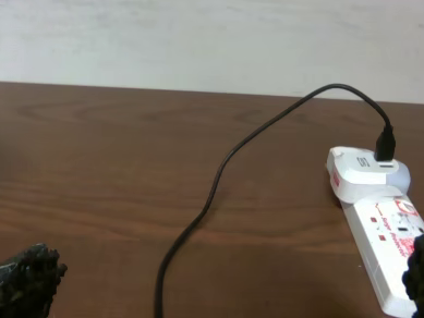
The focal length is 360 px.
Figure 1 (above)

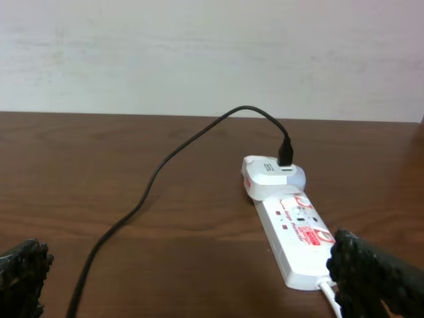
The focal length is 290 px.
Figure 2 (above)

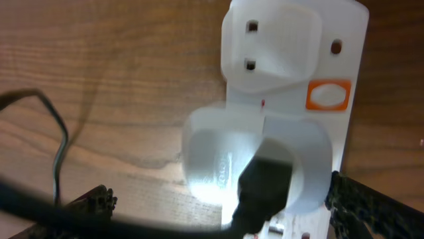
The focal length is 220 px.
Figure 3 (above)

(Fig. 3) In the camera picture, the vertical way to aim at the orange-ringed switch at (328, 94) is up.
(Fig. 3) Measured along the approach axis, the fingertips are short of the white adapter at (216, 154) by 0.9 cm.
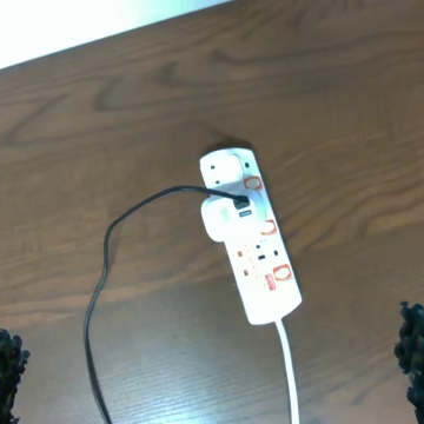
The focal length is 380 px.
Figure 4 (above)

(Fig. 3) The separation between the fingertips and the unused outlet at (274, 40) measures 7.9 cm.
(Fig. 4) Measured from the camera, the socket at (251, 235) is 44.2 cm away.
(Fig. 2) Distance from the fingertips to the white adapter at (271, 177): 26.7 cm.
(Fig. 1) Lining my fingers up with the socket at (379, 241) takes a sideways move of 13.1 cm right.
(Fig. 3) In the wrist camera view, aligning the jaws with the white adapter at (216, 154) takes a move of 0.3 cm right and 1.6 cm up.
